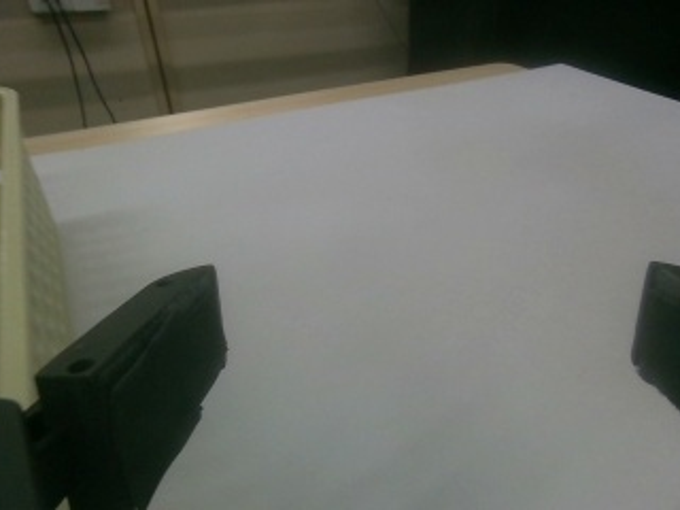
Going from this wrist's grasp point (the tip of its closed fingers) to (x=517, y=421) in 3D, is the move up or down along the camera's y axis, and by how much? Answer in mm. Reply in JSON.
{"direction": "down", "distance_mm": 61}

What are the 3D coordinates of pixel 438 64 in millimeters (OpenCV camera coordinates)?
(317, -607, 1447)

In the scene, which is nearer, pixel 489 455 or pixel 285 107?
pixel 489 455

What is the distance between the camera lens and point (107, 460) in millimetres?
63

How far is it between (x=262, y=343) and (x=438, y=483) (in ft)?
0.330

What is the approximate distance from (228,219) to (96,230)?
3.09 inches

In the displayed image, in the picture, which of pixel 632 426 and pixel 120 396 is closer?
pixel 120 396

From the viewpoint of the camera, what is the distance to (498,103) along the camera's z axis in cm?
49.2

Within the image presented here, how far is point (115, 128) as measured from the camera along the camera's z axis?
477mm

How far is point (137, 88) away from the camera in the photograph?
1347mm

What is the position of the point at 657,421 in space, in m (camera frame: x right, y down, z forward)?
(0.133, 0.070, 0.181)

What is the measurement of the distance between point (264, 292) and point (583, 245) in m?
0.200

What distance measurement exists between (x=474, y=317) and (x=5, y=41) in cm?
133.7

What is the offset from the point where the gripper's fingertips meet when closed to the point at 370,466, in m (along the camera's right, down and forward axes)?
(-0.009, 0.071, 0.059)

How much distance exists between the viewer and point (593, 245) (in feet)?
0.925

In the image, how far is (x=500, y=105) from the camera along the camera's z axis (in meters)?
0.488

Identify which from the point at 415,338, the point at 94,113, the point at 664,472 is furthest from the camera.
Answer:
the point at 94,113

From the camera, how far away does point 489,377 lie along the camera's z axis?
202 millimetres

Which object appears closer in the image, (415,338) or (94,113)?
(415,338)

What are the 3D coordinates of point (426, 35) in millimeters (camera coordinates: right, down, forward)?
(279, -709, 1463)

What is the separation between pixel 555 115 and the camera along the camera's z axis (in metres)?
0.464

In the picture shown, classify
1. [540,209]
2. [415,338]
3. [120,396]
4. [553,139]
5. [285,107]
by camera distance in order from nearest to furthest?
[120,396]
[415,338]
[540,209]
[553,139]
[285,107]

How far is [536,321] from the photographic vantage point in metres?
0.228

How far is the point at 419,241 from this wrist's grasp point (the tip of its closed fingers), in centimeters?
17.8

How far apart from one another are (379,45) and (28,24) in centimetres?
105.0

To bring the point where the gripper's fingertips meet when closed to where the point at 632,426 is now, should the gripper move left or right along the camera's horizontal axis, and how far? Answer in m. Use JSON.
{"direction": "right", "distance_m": 0.101}

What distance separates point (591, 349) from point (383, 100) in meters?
0.354
